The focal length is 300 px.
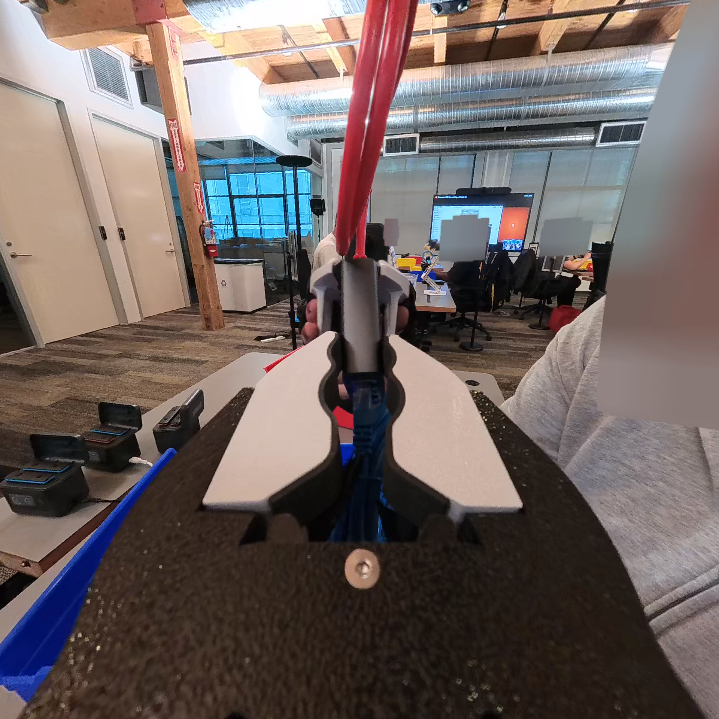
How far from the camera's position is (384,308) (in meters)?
0.220

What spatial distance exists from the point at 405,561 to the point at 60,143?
505.8 cm

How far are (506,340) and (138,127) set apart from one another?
5404 millimetres

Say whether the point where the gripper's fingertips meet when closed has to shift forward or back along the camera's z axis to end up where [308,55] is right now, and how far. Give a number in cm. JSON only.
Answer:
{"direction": "forward", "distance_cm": 396.5}

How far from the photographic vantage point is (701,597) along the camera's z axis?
186mm

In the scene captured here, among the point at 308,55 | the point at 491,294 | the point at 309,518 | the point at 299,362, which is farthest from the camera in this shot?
the point at 308,55

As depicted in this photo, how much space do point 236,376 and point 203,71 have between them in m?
5.123

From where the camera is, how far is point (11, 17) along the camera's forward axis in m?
2.715

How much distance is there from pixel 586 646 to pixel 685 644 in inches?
10.25

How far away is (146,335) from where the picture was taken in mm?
3564

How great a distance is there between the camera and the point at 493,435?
0.079m

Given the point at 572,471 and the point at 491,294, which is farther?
the point at 491,294

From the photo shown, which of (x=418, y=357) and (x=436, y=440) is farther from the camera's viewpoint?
(x=418, y=357)

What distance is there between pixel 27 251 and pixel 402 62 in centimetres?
456.0

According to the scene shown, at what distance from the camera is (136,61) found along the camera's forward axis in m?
3.771

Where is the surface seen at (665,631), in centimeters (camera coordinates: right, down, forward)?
(19.6, 17.5, 19.3)

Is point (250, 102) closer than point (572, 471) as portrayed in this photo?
No

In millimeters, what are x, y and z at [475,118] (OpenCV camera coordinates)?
(1717, -3563, 4454)

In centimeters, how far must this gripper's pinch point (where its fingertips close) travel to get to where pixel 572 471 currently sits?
27.8

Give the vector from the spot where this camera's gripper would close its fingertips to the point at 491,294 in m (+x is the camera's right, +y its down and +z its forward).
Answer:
(1.436, -0.696, 3.130)

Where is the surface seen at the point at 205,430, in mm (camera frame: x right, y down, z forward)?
(-40, 19, 79)

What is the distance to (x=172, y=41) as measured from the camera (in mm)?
2836

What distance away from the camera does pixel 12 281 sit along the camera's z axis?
288.2 cm

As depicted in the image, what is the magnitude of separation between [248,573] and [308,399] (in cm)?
4.7

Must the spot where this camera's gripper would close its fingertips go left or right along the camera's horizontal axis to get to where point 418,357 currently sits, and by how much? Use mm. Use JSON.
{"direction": "right", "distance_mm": 21}

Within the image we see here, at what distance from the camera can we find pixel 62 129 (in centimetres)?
321.0

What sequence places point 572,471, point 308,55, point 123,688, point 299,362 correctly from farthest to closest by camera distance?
point 308,55 → point 572,471 → point 299,362 → point 123,688
